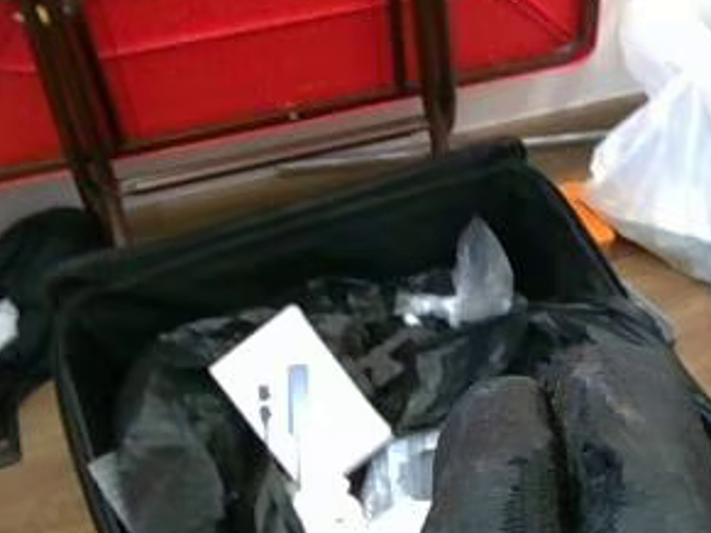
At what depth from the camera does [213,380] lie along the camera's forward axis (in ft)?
3.08

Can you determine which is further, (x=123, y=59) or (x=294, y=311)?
(x=123, y=59)

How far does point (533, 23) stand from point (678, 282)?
0.37 meters

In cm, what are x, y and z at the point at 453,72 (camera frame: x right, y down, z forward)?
(11.4, -22.3, 114.0)

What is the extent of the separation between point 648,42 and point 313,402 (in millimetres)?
640

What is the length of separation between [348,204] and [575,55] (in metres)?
0.46

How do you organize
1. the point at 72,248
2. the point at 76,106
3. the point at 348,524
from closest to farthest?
the point at 348,524
the point at 76,106
the point at 72,248

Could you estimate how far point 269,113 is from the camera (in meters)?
1.19

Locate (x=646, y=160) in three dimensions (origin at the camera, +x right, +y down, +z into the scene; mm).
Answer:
(363, -132, 1205)

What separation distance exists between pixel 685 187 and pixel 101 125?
68.2cm

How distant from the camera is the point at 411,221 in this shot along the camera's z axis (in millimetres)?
979

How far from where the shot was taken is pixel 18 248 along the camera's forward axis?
1256 mm

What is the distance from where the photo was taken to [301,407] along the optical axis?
36.04 inches

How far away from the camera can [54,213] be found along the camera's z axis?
1.27m

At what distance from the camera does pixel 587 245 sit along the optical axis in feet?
3.01

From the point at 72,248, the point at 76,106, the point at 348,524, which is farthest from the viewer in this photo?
the point at 72,248

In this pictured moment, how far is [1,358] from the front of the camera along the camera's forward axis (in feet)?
3.94

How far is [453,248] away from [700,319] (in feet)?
1.19

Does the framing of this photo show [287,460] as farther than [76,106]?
No

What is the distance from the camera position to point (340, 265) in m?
0.99

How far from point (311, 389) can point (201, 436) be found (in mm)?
102

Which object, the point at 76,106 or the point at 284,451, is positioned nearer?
the point at 284,451

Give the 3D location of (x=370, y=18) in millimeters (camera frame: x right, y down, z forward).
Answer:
(19, -284, 1145)
